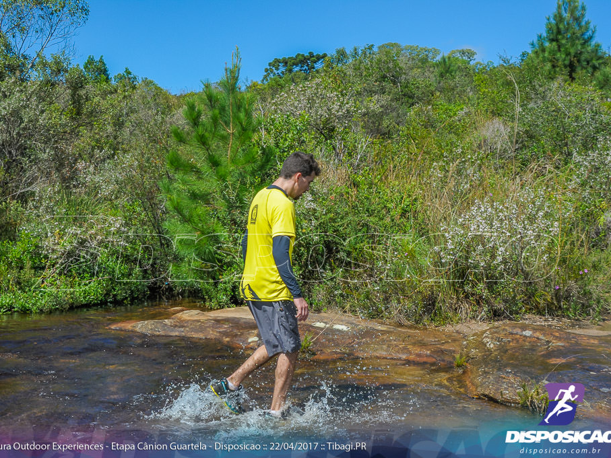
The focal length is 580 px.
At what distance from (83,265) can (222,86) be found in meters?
3.86

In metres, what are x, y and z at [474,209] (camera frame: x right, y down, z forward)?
(2.18, -0.25, 7.53)

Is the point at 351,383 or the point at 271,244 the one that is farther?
the point at 351,383

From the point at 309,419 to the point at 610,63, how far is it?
2565 cm

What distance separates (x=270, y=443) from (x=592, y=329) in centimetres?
477

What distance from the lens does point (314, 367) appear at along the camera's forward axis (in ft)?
19.7

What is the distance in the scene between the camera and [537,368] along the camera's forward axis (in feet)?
18.0

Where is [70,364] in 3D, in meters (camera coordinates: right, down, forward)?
(-2.46, 1.42, 6.00)

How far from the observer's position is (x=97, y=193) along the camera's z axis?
11.5m

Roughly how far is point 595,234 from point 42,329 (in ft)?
27.2

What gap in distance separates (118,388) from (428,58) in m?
48.5

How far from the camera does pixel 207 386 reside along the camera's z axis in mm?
5279

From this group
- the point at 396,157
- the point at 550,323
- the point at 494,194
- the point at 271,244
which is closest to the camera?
the point at 271,244

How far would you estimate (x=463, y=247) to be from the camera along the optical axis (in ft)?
24.5

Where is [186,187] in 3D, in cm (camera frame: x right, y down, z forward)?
(-180, -62, 867)

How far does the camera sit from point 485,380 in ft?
17.3

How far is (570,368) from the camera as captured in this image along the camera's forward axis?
18.0 ft

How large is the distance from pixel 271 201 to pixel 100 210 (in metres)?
7.22

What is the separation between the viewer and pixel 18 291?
30.0ft

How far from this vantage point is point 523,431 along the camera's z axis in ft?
14.2

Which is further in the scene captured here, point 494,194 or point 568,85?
point 568,85

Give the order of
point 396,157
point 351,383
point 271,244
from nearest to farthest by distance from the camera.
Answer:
point 271,244, point 351,383, point 396,157

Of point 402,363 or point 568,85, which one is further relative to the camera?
point 568,85
